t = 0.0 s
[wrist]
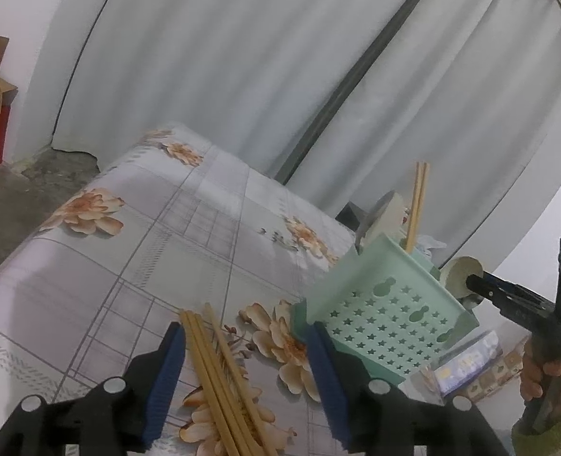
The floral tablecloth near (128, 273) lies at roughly 22 cm from the camera.
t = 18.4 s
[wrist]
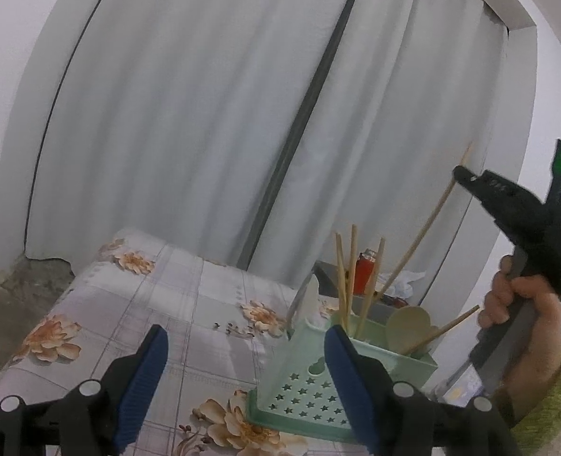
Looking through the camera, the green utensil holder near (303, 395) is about 26 cm away.
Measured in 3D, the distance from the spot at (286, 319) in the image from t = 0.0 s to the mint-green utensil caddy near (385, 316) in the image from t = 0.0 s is 11 cm.
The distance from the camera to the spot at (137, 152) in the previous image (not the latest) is 40 cm.
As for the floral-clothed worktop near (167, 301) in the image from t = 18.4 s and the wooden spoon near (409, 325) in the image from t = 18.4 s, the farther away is the floral-clothed worktop.
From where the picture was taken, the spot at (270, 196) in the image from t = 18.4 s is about 112 cm away.
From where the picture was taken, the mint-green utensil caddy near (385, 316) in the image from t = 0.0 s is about 27 cm away.
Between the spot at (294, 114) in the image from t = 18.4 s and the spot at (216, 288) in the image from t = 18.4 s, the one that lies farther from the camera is the spot at (294, 114) in the image from t = 18.4 s.
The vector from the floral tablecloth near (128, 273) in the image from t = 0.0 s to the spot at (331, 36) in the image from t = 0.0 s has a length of 104 cm.
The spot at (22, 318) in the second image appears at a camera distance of 66 cm.
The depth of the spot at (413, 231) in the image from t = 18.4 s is 145 cm.
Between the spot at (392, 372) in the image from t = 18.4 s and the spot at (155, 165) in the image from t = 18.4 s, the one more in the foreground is the spot at (392, 372) in the image from t = 18.4 s.
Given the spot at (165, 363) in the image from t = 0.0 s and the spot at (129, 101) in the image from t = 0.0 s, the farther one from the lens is the spot at (129, 101) in the image from t = 0.0 s.
